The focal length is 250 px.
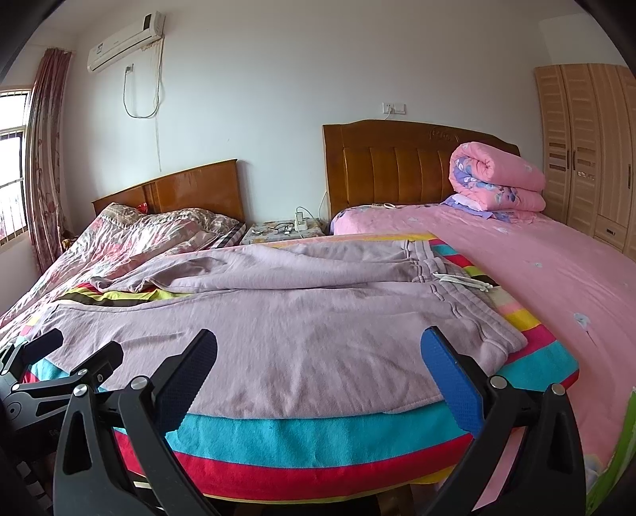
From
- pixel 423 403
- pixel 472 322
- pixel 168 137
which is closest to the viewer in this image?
pixel 423 403

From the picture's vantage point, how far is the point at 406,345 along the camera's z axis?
0.857 ft

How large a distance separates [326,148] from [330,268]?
130.1 centimetres

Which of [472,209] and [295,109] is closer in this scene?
[472,209]

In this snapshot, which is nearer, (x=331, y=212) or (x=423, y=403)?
(x=423, y=403)

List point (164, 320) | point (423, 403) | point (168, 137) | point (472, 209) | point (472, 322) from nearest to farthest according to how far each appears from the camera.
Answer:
1. point (423, 403)
2. point (472, 322)
3. point (164, 320)
4. point (472, 209)
5. point (168, 137)

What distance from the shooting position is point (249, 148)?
1539mm

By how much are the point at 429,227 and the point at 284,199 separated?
104.6 cm

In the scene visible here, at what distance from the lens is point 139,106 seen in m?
1.26

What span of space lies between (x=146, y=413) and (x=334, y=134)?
1675 millimetres

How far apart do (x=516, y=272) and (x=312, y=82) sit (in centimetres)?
165.9

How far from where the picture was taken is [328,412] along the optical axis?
0.654 feet

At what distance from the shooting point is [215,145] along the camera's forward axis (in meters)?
1.50

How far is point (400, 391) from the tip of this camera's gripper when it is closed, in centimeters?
14.4

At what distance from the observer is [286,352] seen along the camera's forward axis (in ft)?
0.91

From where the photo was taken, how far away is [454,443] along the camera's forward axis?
15.2cm

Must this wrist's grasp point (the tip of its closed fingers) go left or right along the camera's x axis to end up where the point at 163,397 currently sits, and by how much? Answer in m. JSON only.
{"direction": "left", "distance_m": 0.052}

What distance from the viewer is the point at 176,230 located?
127.2 cm

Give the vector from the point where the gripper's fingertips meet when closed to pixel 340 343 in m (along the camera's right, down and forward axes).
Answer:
(0.023, 0.060, 0.152)

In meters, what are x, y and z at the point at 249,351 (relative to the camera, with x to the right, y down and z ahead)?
(-0.089, 0.111, 0.284)

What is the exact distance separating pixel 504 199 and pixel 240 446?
1571 millimetres

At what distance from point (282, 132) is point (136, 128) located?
4.139 feet

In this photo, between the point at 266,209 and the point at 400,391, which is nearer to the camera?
the point at 400,391

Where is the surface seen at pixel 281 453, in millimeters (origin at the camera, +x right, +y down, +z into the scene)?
(-35, 171, 167)

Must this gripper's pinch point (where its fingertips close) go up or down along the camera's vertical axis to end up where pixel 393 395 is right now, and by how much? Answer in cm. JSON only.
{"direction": "down", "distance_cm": 9.3}

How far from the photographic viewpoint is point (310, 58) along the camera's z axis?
129.6 centimetres

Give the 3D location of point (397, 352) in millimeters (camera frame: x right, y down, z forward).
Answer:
(87, 102, 255)
